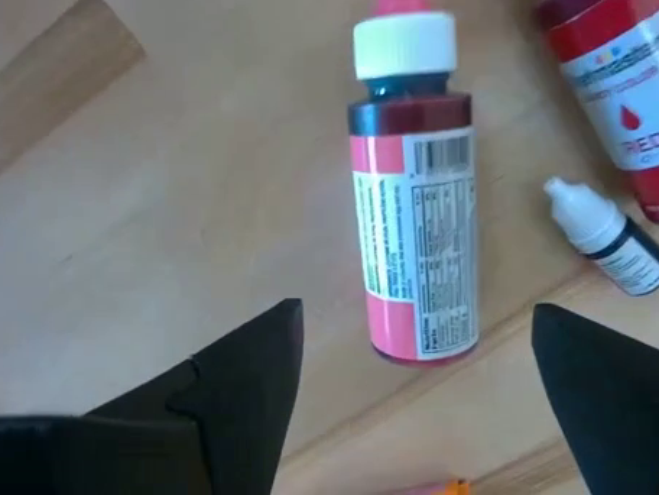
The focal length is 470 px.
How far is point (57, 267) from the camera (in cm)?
15.8
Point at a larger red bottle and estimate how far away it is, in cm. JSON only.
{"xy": [653, 91], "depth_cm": 11.6}
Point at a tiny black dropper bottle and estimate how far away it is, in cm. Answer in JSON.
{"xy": [607, 240], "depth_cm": 14.3}
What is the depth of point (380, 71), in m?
0.116
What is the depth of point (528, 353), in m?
0.173
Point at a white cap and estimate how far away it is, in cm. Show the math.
Pixel: (406, 47)
Edges: (355, 49), (454, 39)
Span in pixels = sqrt((454 - 355)^2 + (49 - 39)^2) = 100 px
True span: about 2.5 cm
Distance = focal length * true span / span in pixels = 470 * 2.5 / 100 = 11.8 cm
